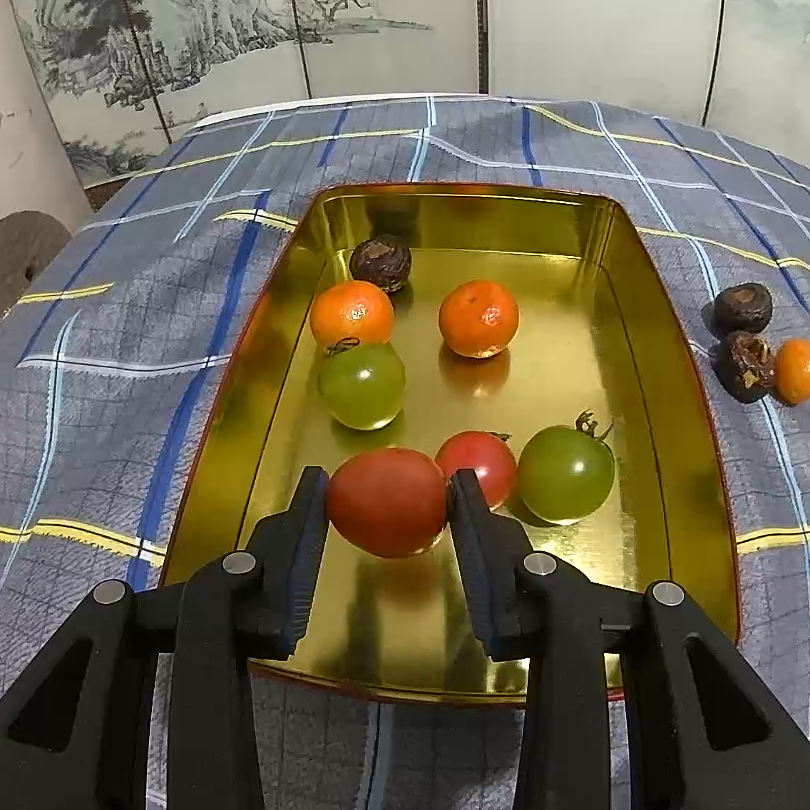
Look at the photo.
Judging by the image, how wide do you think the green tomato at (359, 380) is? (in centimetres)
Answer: Approximately 3.4 cm.
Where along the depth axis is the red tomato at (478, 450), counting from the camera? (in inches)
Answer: Estimated at 5.9 in.
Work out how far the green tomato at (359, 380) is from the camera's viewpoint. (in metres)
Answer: I'd say 0.171 m.
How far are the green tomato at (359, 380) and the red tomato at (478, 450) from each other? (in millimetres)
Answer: I'd say 54 mm.
